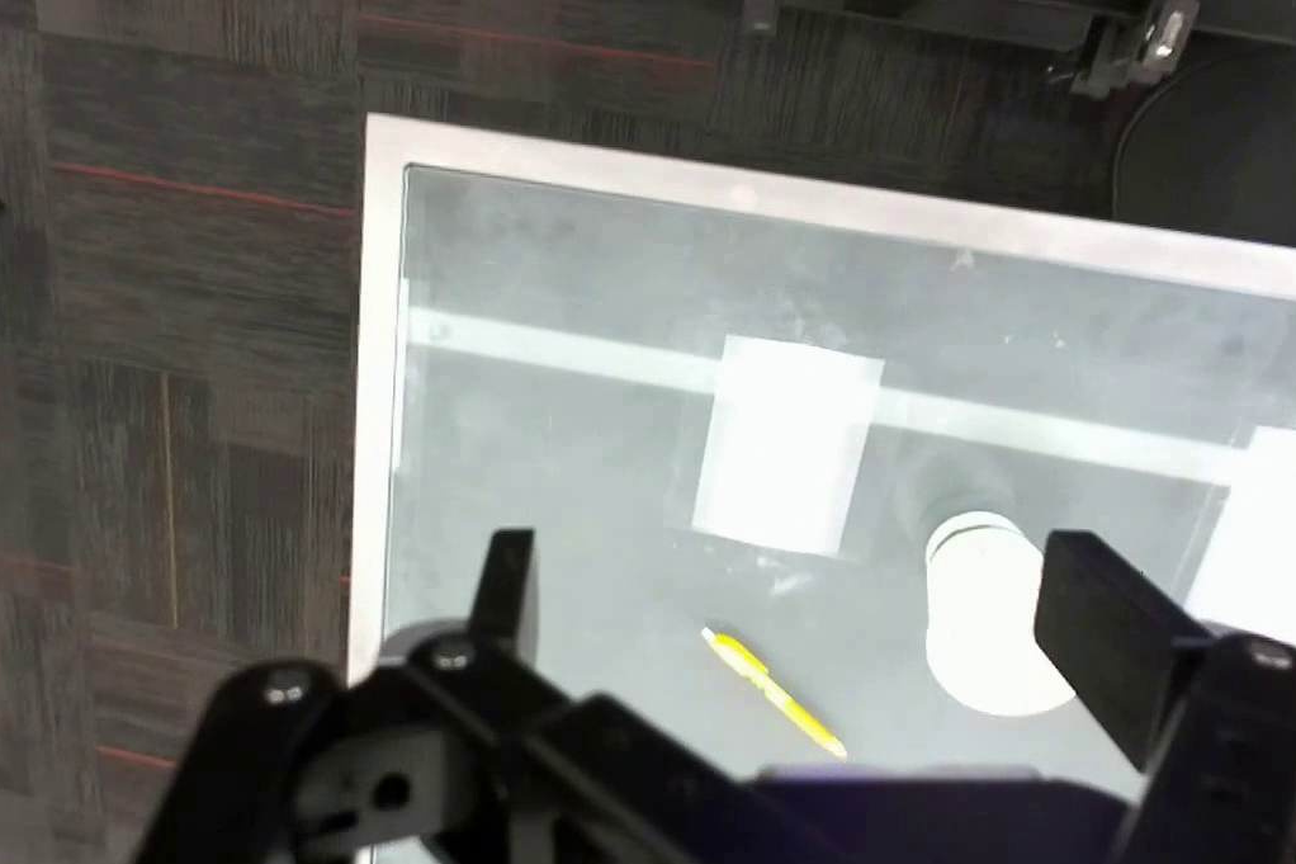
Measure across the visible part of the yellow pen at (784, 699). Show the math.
Real size ≈ 14.5 cm
Opposite edges: (704, 627), (846, 755)
Apparent size = sqrt((846 - 704)^2 + (755 - 627)^2) = 191 px
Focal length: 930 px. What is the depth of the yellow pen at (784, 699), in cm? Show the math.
Depth = focal length * real size / apparent size = 930 * 14.5 / 191 = 70.6 cm
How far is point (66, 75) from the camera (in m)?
1.57
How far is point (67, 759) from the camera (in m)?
2.11
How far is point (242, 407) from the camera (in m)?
1.72
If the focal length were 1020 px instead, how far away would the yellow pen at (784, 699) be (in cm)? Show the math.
Depth = focal length * real size / apparent size = 1020 * 14.5 / 191 = 77.4 cm
